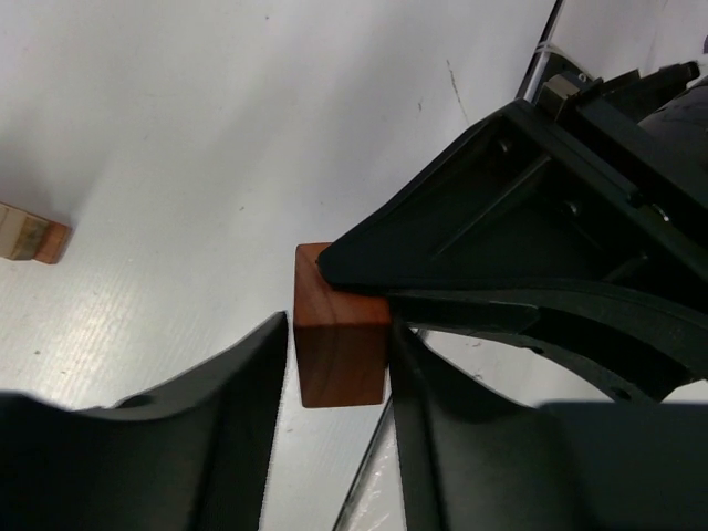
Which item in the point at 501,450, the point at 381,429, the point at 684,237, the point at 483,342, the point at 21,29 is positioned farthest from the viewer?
the point at 483,342

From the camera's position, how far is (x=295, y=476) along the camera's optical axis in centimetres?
38.1

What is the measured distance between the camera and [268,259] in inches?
14.55

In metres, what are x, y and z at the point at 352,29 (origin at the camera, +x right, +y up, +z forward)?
(0.000, 0.217, 0.389)

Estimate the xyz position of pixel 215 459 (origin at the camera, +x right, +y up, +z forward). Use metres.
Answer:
(-0.023, -0.032, 0.071)

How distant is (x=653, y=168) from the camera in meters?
0.120

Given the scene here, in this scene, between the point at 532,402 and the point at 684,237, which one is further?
the point at 532,402

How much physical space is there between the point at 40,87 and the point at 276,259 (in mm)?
213

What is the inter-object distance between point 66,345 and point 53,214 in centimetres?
9.9

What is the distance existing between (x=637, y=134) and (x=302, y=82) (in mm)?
305

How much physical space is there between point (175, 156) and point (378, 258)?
0.269m

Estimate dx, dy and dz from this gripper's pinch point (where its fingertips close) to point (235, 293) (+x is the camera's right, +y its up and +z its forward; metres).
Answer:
(-0.092, -0.003, 0.212)

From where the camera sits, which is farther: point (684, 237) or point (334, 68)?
point (334, 68)

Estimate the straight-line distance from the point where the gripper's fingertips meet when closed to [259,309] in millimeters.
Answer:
231

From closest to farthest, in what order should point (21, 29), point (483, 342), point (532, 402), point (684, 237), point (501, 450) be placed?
point (501, 450)
point (684, 237)
point (21, 29)
point (483, 342)
point (532, 402)

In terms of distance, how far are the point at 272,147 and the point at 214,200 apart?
0.221 ft

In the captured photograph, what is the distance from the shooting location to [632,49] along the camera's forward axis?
49.6 centimetres

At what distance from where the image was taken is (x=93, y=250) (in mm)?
326

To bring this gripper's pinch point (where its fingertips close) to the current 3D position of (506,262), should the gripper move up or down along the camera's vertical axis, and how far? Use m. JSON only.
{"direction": "up", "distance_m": 0.019}

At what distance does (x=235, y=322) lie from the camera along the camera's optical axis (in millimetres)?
362

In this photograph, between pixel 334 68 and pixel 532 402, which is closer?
pixel 334 68

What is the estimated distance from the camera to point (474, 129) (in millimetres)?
141

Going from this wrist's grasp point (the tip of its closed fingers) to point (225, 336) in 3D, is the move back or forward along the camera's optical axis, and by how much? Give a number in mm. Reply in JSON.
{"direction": "forward", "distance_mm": 210}

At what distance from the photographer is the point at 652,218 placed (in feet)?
0.384

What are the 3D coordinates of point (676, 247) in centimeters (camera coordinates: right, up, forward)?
(8.4, 0.5, 11.1)

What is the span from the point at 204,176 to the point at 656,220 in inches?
12.47

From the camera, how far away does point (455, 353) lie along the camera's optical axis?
42.7 centimetres
